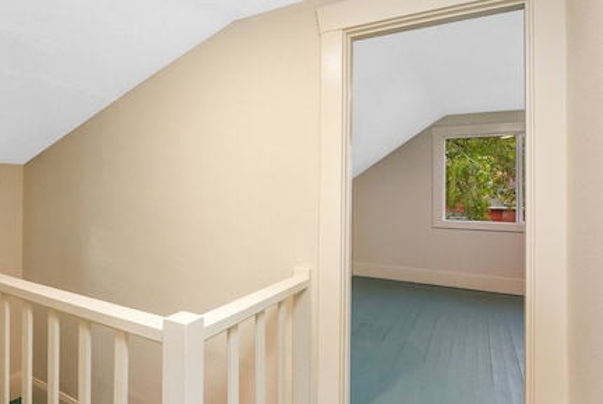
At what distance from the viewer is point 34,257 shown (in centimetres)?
314

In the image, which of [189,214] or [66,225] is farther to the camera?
[66,225]

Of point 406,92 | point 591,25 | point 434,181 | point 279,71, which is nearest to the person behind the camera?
point 591,25

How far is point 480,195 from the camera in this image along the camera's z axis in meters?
4.84

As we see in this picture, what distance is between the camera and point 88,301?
1272 mm

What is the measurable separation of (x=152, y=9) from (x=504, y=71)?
274 centimetres

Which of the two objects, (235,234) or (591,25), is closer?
(591,25)

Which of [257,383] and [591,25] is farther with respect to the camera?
[257,383]

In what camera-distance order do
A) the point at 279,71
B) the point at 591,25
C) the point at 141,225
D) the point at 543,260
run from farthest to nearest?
the point at 141,225 > the point at 279,71 > the point at 543,260 > the point at 591,25

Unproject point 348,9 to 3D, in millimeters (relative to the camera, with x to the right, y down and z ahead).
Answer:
(197, -863, 1744)

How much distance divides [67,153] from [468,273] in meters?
4.29

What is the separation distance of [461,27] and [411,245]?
2984mm

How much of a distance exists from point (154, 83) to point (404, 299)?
3.15 meters

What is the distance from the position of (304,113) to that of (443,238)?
11.5 feet

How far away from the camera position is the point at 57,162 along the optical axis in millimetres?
2916

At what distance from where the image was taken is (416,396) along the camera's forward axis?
218 centimetres

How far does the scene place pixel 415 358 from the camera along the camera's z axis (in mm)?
2692

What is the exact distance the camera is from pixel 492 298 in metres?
4.27

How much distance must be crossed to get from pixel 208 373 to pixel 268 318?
629mm

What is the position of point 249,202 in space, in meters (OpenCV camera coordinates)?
(-0.28, 0.00, 1.99)

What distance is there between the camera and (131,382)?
2.52 meters

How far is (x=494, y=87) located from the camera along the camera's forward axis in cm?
367

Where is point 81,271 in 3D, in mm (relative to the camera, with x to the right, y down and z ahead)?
(-1692, 536, 2776)
